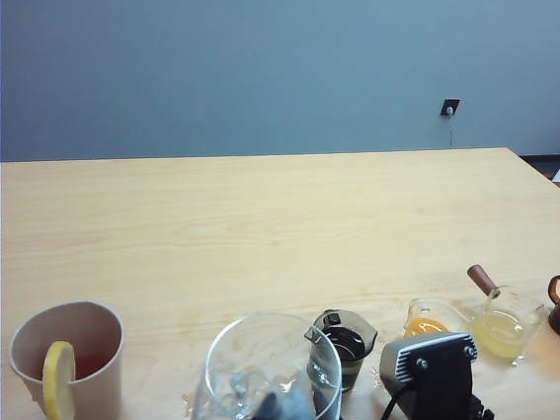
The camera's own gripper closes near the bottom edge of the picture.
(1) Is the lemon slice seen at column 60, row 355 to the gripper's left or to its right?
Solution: Left
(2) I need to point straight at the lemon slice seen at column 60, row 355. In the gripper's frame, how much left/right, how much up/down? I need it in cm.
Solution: Left by 16.2 cm, down by 13.1 cm
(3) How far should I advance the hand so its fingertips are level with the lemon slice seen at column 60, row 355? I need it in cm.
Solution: Roughly 14.9 cm
